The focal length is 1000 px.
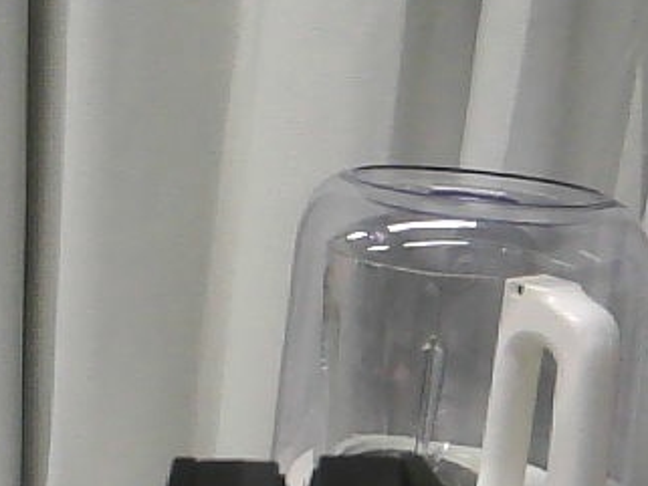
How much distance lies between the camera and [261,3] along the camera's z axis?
65.9cm

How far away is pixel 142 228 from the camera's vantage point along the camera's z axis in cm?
67.2

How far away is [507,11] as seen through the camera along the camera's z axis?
63.4 centimetres

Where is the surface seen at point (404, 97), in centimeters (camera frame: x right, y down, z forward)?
(5.2, -9.3, 64.7)

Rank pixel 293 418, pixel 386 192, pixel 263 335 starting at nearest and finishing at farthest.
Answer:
pixel 386 192 < pixel 293 418 < pixel 263 335

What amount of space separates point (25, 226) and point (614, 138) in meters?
0.41

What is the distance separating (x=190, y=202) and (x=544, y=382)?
10.87 inches

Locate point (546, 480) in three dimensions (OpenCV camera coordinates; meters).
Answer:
(0.113, 0.122, 0.513)

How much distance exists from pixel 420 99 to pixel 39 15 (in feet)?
0.86

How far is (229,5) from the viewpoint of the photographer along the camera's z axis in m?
0.67

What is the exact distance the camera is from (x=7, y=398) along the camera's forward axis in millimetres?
700

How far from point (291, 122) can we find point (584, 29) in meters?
0.20

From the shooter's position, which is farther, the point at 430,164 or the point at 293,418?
the point at 430,164

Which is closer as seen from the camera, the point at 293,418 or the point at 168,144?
the point at 293,418

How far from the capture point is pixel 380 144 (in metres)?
0.64

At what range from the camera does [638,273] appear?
1.712 feet

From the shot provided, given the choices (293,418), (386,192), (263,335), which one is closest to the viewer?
(386,192)

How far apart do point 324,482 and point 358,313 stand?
465 mm

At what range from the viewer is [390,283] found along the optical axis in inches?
21.12

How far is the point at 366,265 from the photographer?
538 mm

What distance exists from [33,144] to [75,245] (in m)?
0.08

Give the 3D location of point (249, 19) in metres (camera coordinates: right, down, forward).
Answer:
(-0.050, -0.150, 0.673)
